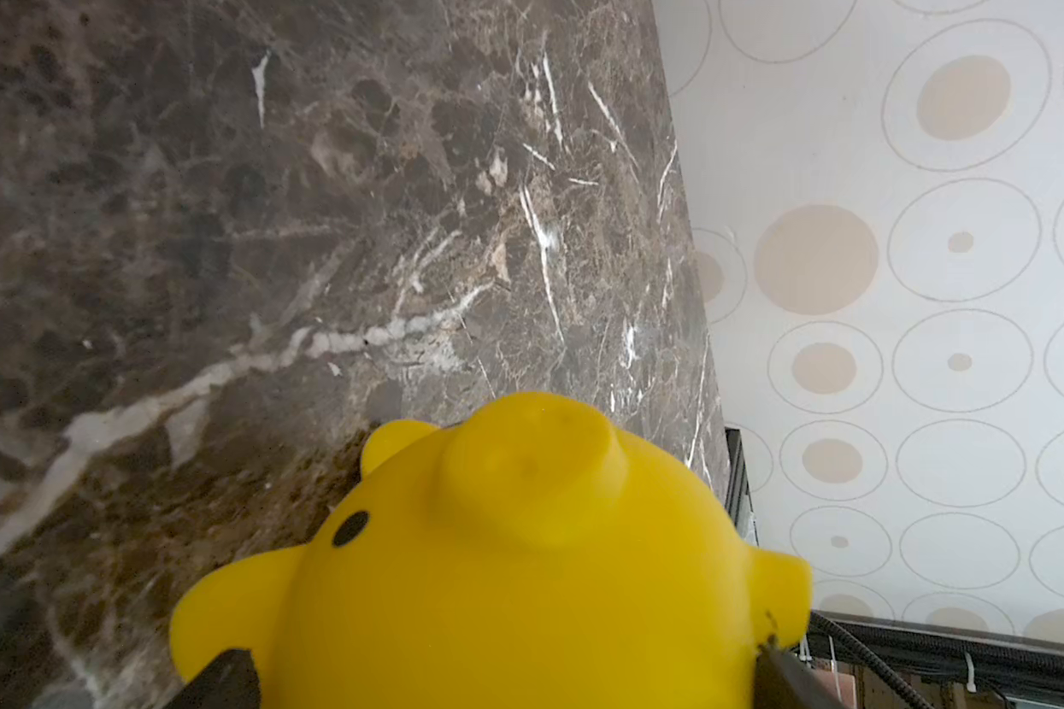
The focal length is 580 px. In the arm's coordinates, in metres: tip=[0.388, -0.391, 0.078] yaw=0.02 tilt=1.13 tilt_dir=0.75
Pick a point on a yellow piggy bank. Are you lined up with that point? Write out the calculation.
Yellow piggy bank: at (506, 634)
Where the gripper would land if lowered straight down: (502, 679)
Error right in the picture ≈ -0.016 m
Error up in the picture ≈ 0.011 m
Picture right, in the arm's axes = (cos(yaw), sin(yaw)) = (cos(0.02), sin(0.02)) = (1.000, 0.020)
Picture up, in the arm's axes = (-sin(yaw), cos(yaw)) = (-0.020, 1.000)
Move = error right * picture right + error up * picture up = -0.016 * (1.000, 0.020) + 0.011 * (-0.020, 1.000) = (-0.016, 0.011) m
Goal = tip + move = (0.388, -0.391) + (-0.016, 0.011) = (0.372, -0.380) m
Length of the move = sqrt((-0.016)^2 + 0.011^2) = 0.019 m
Lined up (within 0.02 m)? 0.019 < 0.02, so yes
